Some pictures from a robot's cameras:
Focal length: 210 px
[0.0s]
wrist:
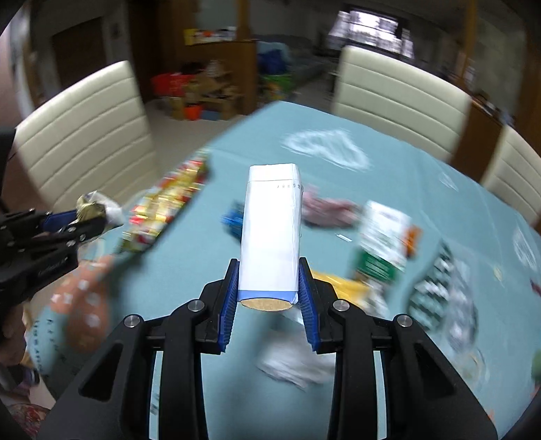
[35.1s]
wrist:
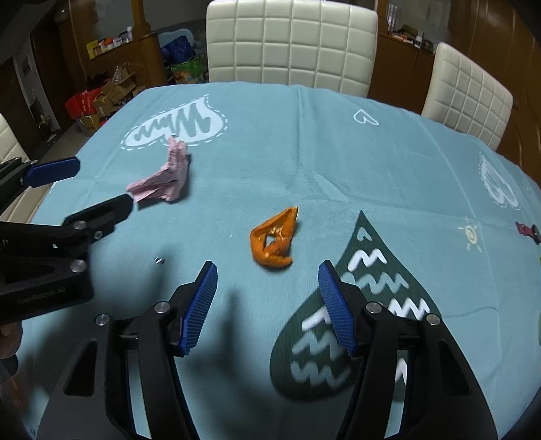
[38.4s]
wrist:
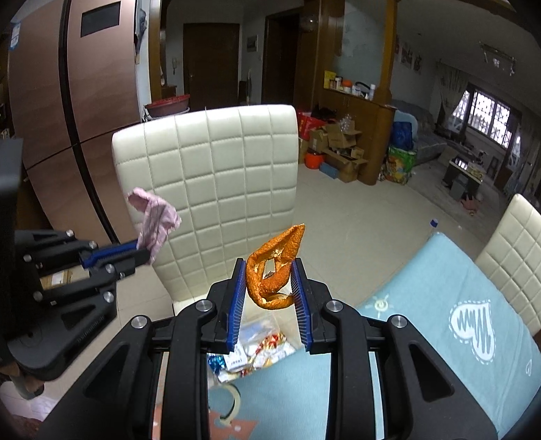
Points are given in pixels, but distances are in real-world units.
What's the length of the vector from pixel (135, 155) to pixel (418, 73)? The distance separating pixel (135, 155) and pixel (418, 73) is roughly 196.4 inches.
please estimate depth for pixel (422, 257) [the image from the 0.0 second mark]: The estimated depth of pixel (422, 257) from the camera is 9.4 inches.
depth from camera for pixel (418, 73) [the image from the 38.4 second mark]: Seen from the camera, pixel (418, 73) lies at a depth of 110.3 inches.
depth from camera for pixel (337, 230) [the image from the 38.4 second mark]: Pixel (337, 230) sits 61.0 inches from the camera.
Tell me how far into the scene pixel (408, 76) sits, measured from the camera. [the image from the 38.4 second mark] From the lens, pixel (408, 76) is about 107.4 inches away.
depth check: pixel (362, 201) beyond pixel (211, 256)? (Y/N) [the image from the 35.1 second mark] Y
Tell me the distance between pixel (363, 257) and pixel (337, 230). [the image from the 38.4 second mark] Pixel (337, 230) lies at a distance from pixel (363, 257) of about 11.8 inches.
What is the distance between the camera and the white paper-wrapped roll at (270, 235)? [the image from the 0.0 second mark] From the lens, the white paper-wrapped roll at (270, 235) is about 4.6 inches away.
